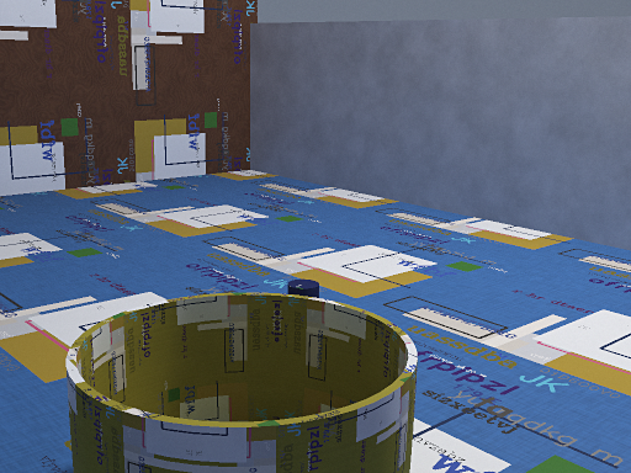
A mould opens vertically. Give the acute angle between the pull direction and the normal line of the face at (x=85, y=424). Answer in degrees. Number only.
90
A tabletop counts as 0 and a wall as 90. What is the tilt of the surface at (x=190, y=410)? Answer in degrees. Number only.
88
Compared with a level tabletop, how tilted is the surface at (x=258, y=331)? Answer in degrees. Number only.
90
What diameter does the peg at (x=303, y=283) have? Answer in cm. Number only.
3
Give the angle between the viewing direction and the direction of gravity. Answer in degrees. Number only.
76
